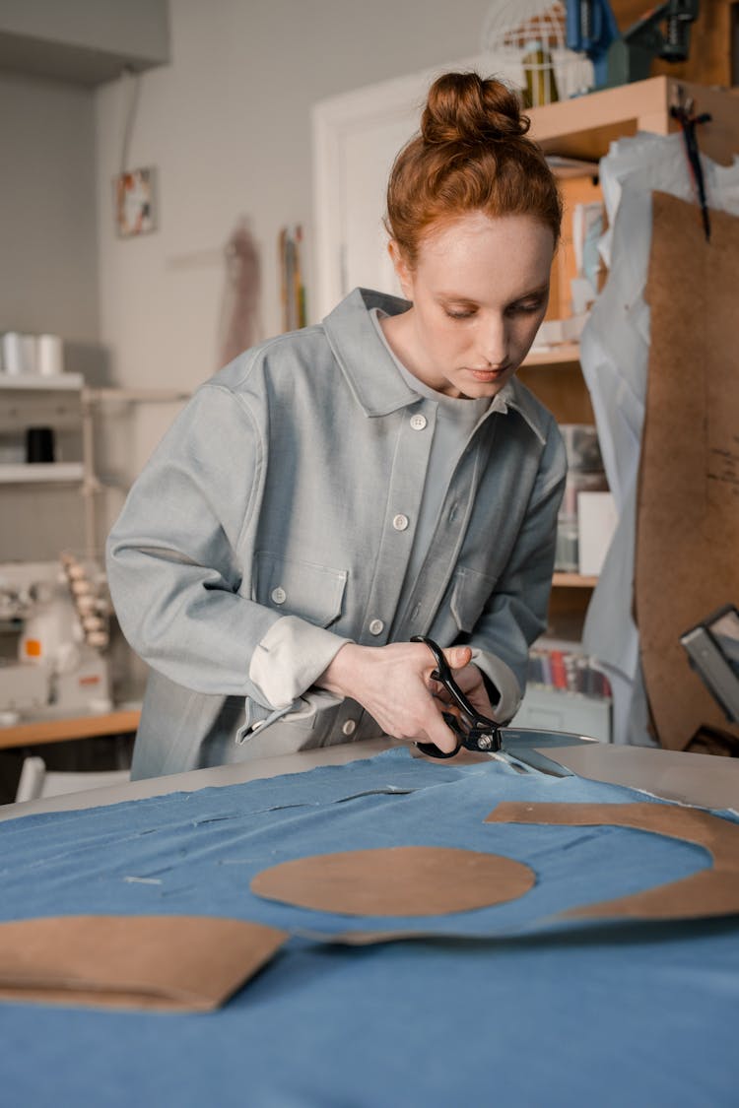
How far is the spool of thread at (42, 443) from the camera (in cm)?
410.5
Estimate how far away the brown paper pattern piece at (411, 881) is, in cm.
80.1
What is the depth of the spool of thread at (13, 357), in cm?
406.2
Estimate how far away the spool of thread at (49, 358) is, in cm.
413.7
